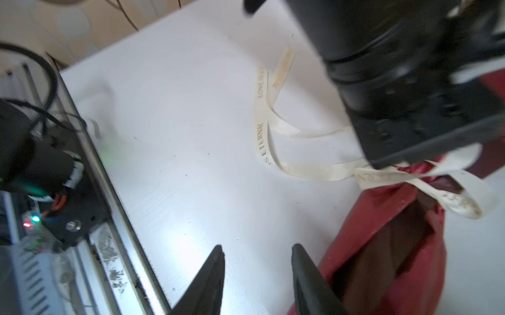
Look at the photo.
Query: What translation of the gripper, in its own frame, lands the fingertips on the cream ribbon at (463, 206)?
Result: Right 24.0 centimetres, down 5.5 centimetres and forward 9.2 centimetres
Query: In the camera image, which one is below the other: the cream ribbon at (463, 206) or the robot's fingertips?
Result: The robot's fingertips
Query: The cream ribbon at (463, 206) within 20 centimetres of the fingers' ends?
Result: No
